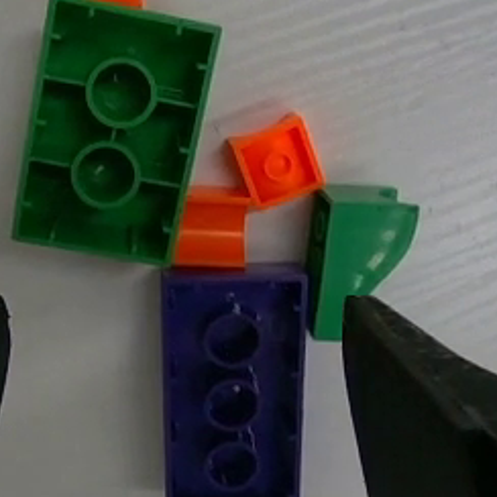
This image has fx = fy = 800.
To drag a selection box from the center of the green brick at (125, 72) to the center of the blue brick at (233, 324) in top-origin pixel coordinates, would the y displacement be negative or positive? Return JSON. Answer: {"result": "positive"}
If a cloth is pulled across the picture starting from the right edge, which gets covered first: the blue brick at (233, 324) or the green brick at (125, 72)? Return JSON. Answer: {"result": "the blue brick"}
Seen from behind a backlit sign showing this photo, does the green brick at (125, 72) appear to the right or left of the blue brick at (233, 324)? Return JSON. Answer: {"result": "right"}
